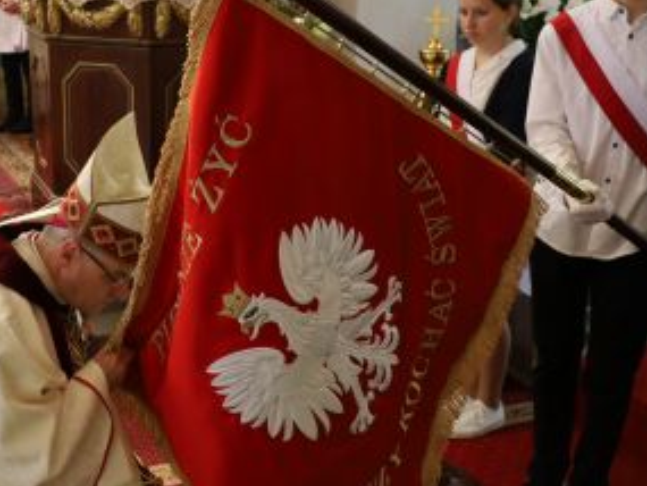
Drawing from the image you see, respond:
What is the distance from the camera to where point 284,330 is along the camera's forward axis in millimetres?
1588

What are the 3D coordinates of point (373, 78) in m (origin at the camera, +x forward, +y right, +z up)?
(1.60, 0.08, 0.28)

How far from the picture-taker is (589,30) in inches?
106

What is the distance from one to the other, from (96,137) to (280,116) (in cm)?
312

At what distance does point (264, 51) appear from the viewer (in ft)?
5.00

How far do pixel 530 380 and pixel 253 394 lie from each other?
2.71 m

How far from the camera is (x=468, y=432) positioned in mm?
3606

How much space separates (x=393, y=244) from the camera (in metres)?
1.67

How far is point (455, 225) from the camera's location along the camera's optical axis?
178cm

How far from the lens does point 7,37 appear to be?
6.65 meters

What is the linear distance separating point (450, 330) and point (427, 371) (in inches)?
3.5

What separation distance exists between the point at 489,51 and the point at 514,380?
1524 mm

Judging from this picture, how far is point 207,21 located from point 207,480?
792 millimetres

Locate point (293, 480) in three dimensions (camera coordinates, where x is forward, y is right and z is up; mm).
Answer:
(1664, -54, -414)

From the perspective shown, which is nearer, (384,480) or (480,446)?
(384,480)

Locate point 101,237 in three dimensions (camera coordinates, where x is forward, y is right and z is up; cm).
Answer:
(185, -44, 1)

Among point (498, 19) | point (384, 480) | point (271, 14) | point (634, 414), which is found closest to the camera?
point (271, 14)

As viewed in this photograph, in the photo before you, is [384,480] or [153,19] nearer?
[384,480]

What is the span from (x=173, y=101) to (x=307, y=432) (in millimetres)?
3013

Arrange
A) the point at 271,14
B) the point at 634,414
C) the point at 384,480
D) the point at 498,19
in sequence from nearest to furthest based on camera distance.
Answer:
the point at 271,14
the point at 384,480
the point at 498,19
the point at 634,414

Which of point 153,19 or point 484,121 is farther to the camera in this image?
point 153,19

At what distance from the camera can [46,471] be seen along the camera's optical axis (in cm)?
174

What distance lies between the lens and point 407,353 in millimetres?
1755
